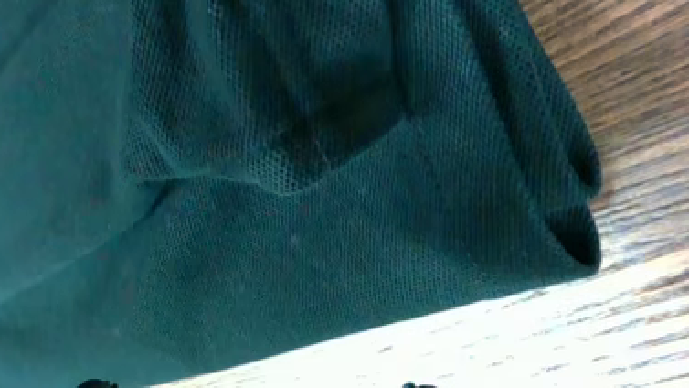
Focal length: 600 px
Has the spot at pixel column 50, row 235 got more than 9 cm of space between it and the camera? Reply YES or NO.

YES.

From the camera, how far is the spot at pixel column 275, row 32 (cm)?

Approx. 10.8 cm.

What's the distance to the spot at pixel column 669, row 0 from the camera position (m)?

Approx. 0.092 m.

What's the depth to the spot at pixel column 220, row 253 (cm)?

Approx. 14.6 cm.

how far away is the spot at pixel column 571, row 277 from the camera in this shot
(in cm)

Approx. 11.3 cm.

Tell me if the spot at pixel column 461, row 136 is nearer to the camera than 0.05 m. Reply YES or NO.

NO.

